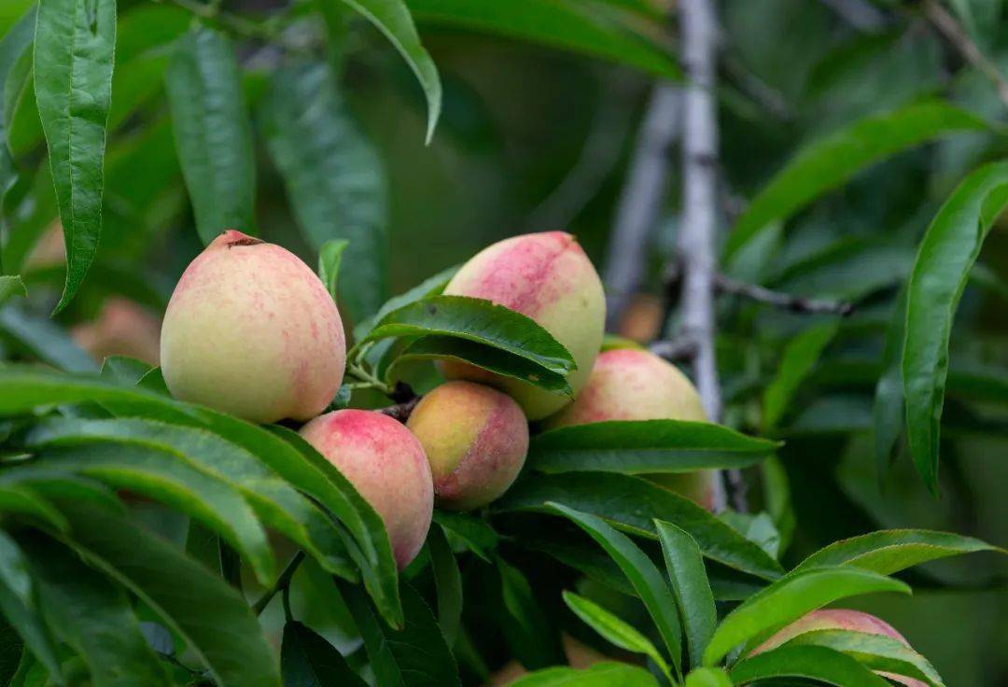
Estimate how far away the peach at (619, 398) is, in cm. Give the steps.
Opposite edges: (549, 420), (712, 504)
True size: about 5.8 cm
Apparent size = sqrt((712 - 549)^2 + (504 - 420)^2) = 183 px
Focal length: about 5750 px
Distance = focal length * true size / apparent size = 5750 * 5.8 / 183 = 182.2 cm
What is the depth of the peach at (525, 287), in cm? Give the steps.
Opposite edges: (533, 233), (533, 422)
True size: about 5.8 cm
Apparent size = 422 - 233 = 189 px
Distance = focal length * true size / apparent size = 5750 * 5.8 / 189 = 176.5 cm
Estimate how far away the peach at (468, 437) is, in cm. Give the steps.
Opposite edges: (467, 381), (467, 510)
True size: about 3.9 cm
Apparent size = 510 - 381 = 129 px
Distance = focal length * true size / apparent size = 5750 * 3.9 / 129 = 173.8 cm
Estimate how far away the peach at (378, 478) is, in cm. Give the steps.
Opposite edges: (313, 418), (416, 557)
True size: about 5.1 cm
Apparent size = sqrt((416 - 313)^2 + (557 - 418)^2) = 173 px
Distance = focal length * true size / apparent size = 5750 * 5.1 / 173 = 169.5 cm
